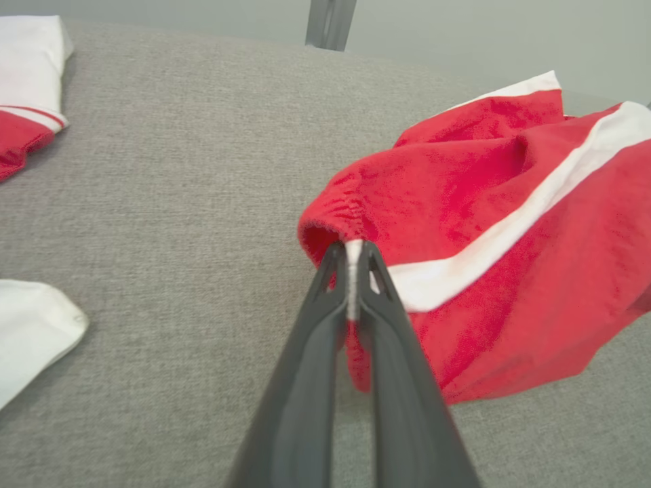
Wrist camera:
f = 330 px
Estimate depth: pixel (x=278, y=241). Use inches. Format: JSON -> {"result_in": 7.0}
Please estimate how far pixel (x=65, y=218) lies from pixel (x=211, y=452). Use inches. Format: JSON -> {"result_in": 5.0}
Which sits in front relative to the camera, pixel (x=65, y=218) or pixel (x=211, y=452)? Format: JSON -> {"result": "pixel (x=211, y=452)"}
Estimate how far from the lens pixel (x=1, y=74) is. Use inches. Format: JSON -> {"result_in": 7.5}
Pixel (x=73, y=321) — depth (inches)? Format: JSON -> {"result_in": 5.1}
Straight-line distance, pixel (x=278, y=241) to pixel (x=73, y=321) (inches)? Format: JSON -> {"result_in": 3.6}
How far away from the viewer does pixel (x=0, y=152) sit (inches)? Format: JSON -> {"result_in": 6.3}
